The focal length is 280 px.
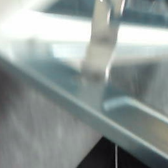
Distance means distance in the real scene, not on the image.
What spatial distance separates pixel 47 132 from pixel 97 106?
4.50 inches

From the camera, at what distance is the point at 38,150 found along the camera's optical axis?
201mm

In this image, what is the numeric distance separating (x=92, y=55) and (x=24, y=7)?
0.132 ft

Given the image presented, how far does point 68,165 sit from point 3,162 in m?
0.050

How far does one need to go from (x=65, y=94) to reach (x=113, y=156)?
0.092 ft

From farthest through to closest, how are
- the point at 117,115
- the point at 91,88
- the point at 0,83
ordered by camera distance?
the point at 0,83 → the point at 91,88 → the point at 117,115

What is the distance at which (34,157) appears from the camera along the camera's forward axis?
19.7 cm

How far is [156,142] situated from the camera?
0.288ft

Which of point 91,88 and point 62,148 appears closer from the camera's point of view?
point 91,88

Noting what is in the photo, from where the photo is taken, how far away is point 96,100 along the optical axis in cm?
10.9

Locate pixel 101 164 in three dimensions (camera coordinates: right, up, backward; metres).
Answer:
(0.006, -0.025, -0.090)

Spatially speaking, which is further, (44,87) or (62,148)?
(62,148)

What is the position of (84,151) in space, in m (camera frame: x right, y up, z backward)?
(0.001, -0.053, -0.228)

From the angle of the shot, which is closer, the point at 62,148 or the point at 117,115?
the point at 117,115

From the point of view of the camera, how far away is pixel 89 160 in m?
0.093

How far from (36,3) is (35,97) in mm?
110

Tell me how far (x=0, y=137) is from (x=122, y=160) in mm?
112

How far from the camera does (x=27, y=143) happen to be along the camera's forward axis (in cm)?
19.7

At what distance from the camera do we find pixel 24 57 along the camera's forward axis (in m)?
0.135

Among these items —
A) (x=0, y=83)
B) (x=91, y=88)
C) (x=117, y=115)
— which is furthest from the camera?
(x=0, y=83)

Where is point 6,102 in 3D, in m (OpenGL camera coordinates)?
(-0.050, -0.012, -0.195)

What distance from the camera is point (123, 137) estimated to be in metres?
0.090

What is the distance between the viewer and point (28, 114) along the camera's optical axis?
20.4 centimetres
